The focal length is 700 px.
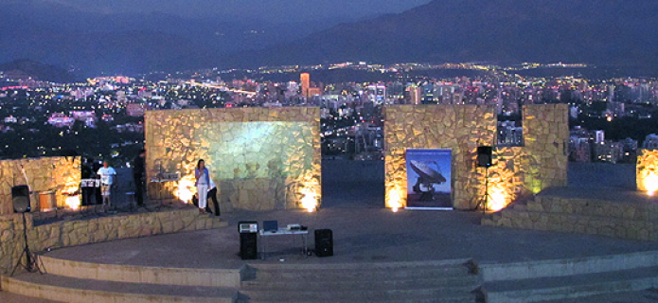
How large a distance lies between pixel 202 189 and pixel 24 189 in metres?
3.84

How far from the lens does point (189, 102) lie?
25234mm

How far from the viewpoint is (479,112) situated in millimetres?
15773

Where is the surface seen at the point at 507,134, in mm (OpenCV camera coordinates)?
(4411, -408, 17375)

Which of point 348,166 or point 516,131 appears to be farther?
point 348,166

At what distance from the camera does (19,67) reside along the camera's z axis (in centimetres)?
3984

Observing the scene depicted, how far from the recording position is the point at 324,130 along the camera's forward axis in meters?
31.7

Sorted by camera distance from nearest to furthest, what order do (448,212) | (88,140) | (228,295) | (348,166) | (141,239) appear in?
(228,295), (141,239), (448,212), (348,166), (88,140)

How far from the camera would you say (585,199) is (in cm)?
1351

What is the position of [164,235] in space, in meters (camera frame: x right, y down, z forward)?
(-3.21, 1.63, 13.73)

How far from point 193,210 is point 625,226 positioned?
8.21 meters

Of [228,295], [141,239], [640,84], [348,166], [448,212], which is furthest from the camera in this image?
[640,84]

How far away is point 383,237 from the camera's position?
43.1 feet

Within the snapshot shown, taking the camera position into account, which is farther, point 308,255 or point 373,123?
point 373,123

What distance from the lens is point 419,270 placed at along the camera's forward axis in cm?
1098

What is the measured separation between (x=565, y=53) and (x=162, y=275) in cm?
3142

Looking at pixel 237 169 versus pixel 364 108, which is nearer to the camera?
pixel 237 169

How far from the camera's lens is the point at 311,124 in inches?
642

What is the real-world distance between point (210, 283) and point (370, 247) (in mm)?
2944

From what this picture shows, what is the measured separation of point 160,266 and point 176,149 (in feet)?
18.0

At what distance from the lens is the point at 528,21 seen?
130 feet

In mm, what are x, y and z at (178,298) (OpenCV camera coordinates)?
(-2191, 2142, 10258)

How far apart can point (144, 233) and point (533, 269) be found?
726cm
